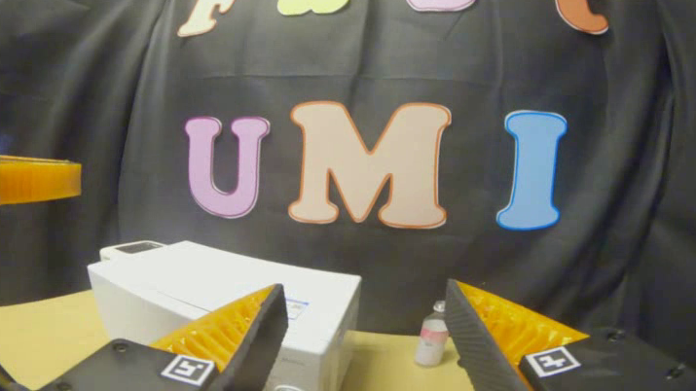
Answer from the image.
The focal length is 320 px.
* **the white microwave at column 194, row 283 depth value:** 47.2 centimeters.
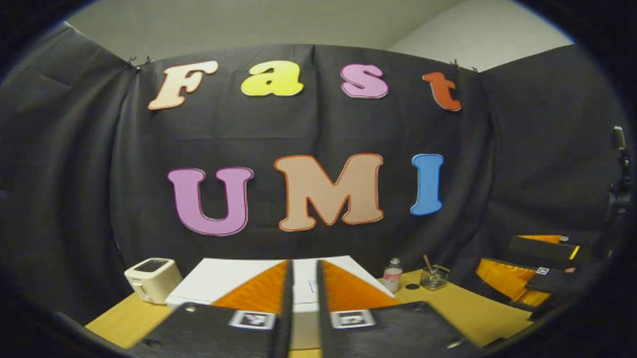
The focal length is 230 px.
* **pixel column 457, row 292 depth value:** 51.1 centimeters.
